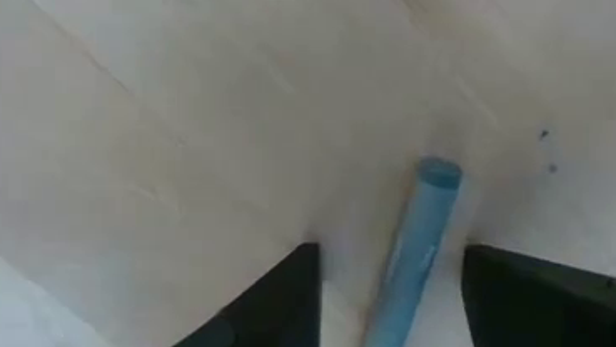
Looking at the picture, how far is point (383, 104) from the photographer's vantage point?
0.329 feet

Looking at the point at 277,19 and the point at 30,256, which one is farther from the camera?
the point at 30,256

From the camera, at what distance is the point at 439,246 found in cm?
10.8

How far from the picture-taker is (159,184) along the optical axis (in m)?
0.110

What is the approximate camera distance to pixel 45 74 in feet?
0.342

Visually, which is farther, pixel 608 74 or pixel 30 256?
pixel 30 256

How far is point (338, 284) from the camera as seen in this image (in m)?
0.115

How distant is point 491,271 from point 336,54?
4.8 centimetres

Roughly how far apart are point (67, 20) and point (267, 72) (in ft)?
0.121

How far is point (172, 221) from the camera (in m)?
0.113

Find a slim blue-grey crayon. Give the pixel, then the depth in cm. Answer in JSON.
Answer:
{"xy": [394, 317], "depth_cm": 11.4}

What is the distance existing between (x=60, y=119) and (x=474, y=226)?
0.274ft

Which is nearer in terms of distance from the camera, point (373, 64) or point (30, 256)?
point (373, 64)

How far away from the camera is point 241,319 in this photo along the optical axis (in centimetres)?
7.3

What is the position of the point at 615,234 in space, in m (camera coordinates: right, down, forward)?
(0.063, 0.012, 0.105)

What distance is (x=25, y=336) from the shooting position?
0.415ft

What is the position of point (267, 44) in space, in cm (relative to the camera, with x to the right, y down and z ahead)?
(-0.7, -2.3, 9.8)

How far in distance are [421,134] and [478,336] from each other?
0.132 ft
